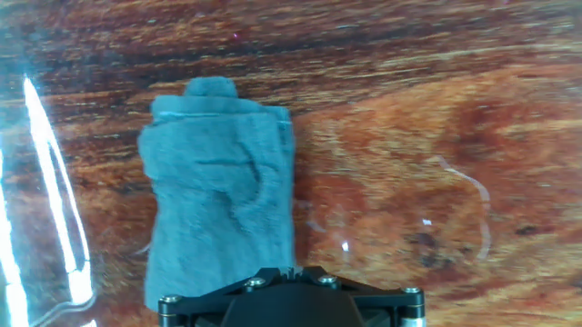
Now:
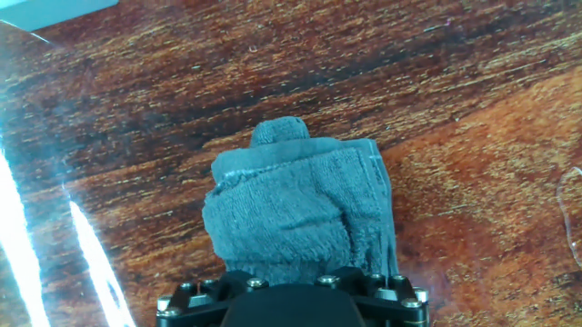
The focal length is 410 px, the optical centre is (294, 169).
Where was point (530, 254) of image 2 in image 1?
[391, 214]
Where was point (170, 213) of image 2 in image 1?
[116, 136]
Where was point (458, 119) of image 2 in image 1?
[353, 102]
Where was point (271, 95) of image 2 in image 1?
[210, 55]
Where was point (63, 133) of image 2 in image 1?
[36, 56]
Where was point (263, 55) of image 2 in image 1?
[207, 21]
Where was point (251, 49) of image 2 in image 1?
[199, 14]
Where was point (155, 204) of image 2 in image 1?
[104, 127]
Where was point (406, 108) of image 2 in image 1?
[315, 86]
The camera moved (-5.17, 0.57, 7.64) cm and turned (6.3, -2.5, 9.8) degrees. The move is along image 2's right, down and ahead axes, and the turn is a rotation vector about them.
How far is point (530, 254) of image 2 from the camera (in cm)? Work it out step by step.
Same point in image 1: (391, 214)
Lens distortion: small
With the camera's turn undone = (391, 214) rotated by (-6.3, 2.5, -9.8) degrees = (422, 242)
Disparity in x = 422 - 530 = -108 px
Pixels from centre = 422 - 294 = 128 px
Depth = (focal length * move right - pixels from centre * move ahead) / disparity = (410 * (-5.17) - 128 * 7.64) / (-108) = (-2119.7 - 977.92) / (-108) = -3097.62 / (-108) = 28.7 cm
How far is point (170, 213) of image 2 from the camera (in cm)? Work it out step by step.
Same point in image 1: (116, 136)
Lens distortion: small
With the camera's turn undone = (116, 136) rotated by (-6.3, 2.5, -9.8) degrees = (137, 210)
Disparity in x = 137 - 170 = -33 px
Pixels from centre = 137 - 294 = -157 px
Depth = (focal length * move right - pixels from centre * move ahead) / disparity = (410 * (-5.17) - (-157) * 7.64) / (-33) = (-2119.7 - (-1199.48)) / (-33) = -920.22 / (-33) = 27.9 cm
